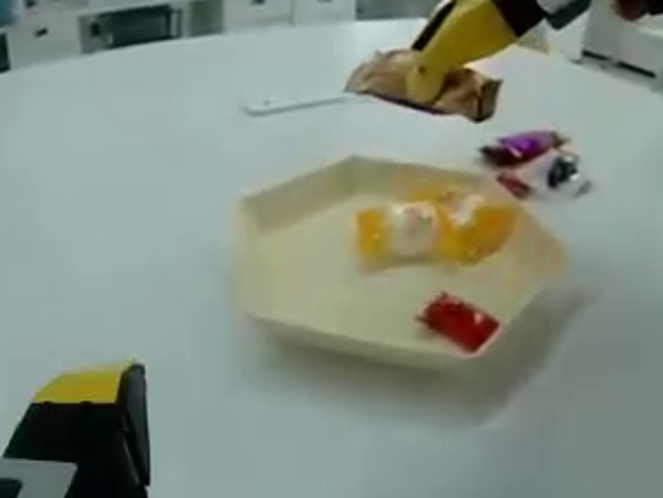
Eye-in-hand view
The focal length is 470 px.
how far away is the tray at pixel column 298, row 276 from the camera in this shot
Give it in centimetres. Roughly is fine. The tray at pixel column 298, row 276 sits about 30cm away.
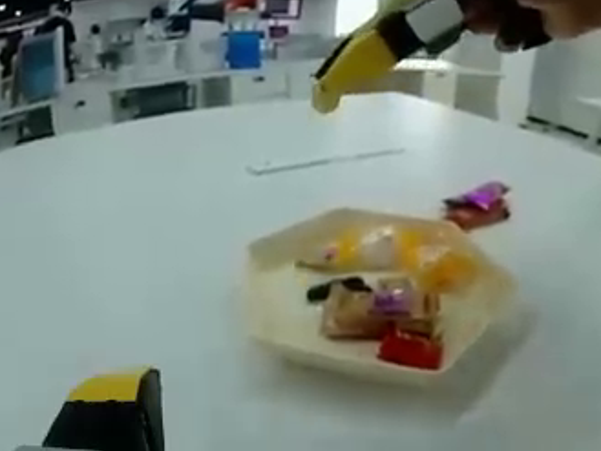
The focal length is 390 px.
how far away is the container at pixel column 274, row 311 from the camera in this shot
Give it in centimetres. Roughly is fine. The container at pixel column 274, row 311 sits about 29cm away.
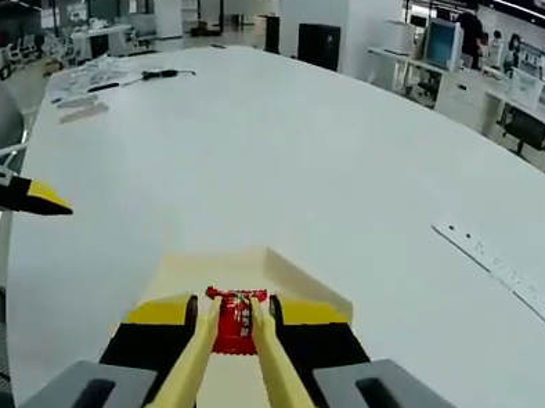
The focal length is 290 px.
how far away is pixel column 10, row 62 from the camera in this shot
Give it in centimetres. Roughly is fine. Pixel column 10, row 62 sits about 361cm away.
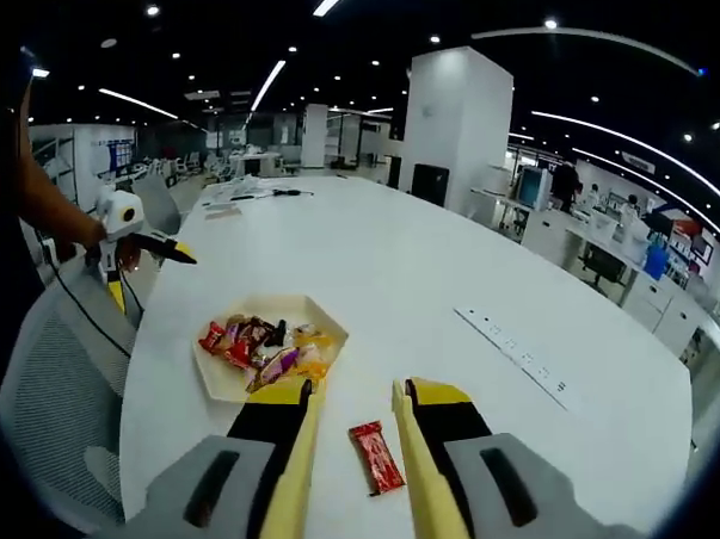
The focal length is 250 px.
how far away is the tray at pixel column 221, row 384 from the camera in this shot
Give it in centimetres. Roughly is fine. The tray at pixel column 221, row 384 sits about 26cm away.
